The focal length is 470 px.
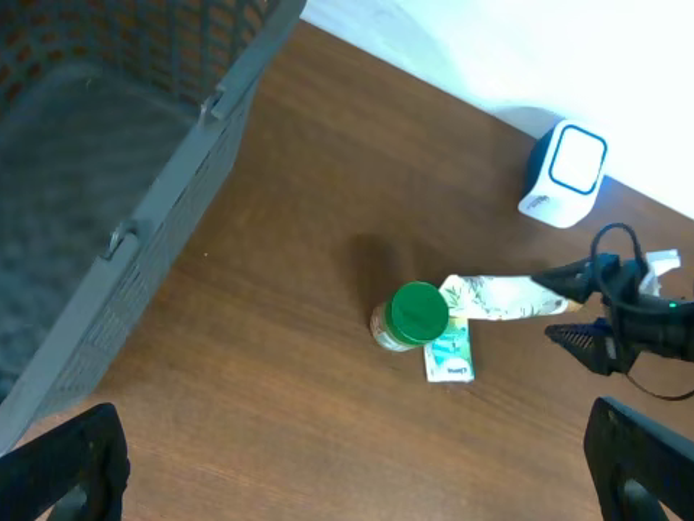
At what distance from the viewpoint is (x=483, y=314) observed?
574 mm

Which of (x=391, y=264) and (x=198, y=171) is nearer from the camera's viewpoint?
(x=198, y=171)

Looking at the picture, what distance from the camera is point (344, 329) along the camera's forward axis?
0.56m

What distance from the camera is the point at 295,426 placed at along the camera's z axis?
20.25 inches

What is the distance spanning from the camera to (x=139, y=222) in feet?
0.89

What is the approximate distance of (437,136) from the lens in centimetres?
68.3

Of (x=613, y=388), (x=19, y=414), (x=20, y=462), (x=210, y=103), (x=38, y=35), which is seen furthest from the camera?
(x=613, y=388)

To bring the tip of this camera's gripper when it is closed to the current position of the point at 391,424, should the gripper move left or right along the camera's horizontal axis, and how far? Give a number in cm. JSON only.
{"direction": "right", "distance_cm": 4.9}

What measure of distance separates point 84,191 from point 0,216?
0.274 ft

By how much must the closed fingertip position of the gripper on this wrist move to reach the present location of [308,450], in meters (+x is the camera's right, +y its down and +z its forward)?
(-0.043, 0.173, 0.415)

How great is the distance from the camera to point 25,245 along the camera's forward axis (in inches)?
19.60

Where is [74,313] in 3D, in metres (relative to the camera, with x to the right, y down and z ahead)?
(-0.137, 0.027, 0.239)

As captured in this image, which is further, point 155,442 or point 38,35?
point 38,35

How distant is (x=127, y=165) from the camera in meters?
0.55

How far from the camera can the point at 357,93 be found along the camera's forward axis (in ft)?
2.21

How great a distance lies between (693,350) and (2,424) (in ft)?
1.66

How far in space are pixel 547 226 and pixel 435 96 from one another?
0.26 m

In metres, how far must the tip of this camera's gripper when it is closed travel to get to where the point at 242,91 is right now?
0.27

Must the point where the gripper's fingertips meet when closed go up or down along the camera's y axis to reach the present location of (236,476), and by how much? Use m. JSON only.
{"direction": "down", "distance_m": 0.189}

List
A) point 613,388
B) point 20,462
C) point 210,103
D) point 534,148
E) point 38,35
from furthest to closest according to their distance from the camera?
point 534,148 > point 613,388 > point 38,35 > point 210,103 > point 20,462

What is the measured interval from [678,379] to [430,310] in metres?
0.43

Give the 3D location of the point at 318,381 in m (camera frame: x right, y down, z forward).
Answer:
(-0.032, 0.137, 0.535)

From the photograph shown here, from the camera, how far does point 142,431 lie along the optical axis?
479mm

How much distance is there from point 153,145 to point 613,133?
24.99 inches

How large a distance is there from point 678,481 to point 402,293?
0.44 meters

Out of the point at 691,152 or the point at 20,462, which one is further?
the point at 691,152

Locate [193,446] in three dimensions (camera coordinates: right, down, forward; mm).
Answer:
(-158, 191, 485)
